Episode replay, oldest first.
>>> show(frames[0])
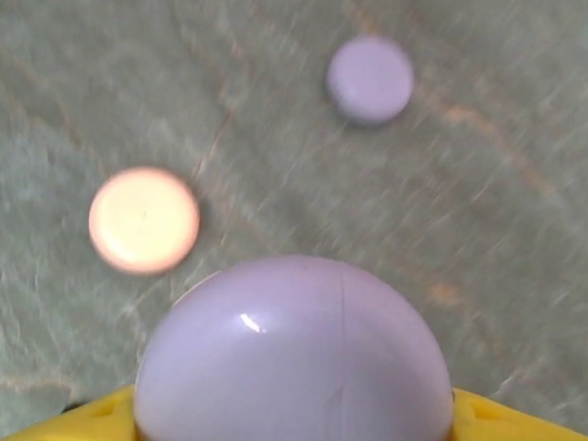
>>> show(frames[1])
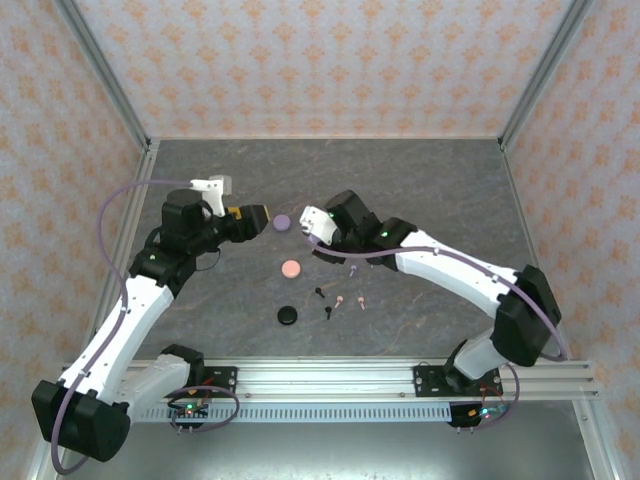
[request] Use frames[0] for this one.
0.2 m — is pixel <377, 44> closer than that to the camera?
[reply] No
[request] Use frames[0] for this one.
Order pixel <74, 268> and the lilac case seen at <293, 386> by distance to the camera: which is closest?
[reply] Going with the lilac case seen at <293, 386>.
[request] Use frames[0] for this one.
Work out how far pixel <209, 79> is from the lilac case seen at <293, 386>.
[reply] It's about 0.233 m.
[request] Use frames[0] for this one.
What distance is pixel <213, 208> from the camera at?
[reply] Roughly 0.259 m.
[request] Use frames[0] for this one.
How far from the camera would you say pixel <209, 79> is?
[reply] Around 0.275 m.
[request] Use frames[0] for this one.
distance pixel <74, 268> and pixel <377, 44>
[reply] About 0.200 m, straight-line.
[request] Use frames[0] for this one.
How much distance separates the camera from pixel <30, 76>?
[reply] It's about 0.251 m away.
